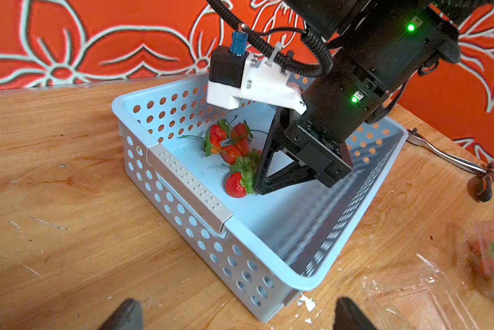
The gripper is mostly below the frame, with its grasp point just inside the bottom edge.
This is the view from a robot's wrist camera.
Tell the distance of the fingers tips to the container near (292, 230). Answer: About 20.8 centimetres.
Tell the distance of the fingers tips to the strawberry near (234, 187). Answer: About 20.5 centimetres.
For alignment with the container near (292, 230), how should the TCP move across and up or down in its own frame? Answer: 5.8 centimetres to the right; 11.1 centimetres down.
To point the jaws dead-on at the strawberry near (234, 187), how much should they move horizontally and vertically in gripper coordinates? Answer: 0.3 centimetres to the left; 7.7 centimetres down.
